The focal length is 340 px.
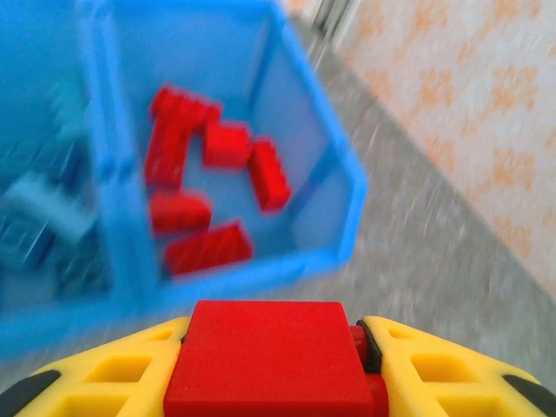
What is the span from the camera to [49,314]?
0.192m

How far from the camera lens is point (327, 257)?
0.846 feet

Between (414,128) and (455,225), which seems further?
(414,128)

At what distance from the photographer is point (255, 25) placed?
1.033ft

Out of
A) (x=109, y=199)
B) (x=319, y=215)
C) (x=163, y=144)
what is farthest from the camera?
(x=163, y=144)

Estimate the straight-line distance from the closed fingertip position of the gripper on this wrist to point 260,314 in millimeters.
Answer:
19

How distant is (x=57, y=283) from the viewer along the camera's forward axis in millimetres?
230

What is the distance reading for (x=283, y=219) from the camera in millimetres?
326

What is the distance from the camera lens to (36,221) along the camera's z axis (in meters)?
0.241

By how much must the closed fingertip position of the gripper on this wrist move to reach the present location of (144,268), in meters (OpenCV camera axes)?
(-0.074, -0.001, 0.099)

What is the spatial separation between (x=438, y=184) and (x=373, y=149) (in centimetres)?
8.9

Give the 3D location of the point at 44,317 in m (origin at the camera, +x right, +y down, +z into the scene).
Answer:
(-0.129, 0.061, 0.191)

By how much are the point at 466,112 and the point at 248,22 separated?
29.7cm

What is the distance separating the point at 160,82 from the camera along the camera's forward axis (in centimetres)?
33.5

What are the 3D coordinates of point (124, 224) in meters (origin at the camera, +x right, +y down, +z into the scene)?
(-0.076, 0.008, 0.174)

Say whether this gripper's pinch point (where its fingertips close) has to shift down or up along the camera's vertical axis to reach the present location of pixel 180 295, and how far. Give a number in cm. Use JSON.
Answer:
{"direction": "down", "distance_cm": 2.0}

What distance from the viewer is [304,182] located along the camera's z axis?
290 millimetres

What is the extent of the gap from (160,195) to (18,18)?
0.162m

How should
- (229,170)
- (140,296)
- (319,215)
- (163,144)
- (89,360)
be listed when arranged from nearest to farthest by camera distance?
(89,360)
(140,296)
(319,215)
(163,144)
(229,170)

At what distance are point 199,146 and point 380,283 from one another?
0.722ft

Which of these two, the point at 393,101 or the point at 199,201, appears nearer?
the point at 199,201

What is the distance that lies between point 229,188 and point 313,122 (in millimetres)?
106

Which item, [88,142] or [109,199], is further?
[88,142]

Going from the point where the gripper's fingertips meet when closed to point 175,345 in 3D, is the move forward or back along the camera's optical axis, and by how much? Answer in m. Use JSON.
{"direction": "back", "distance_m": 0.021}

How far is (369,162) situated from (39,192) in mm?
323

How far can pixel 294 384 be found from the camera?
6.1 centimetres

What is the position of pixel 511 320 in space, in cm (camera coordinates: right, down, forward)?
(24.4, 11.4, 34.7)
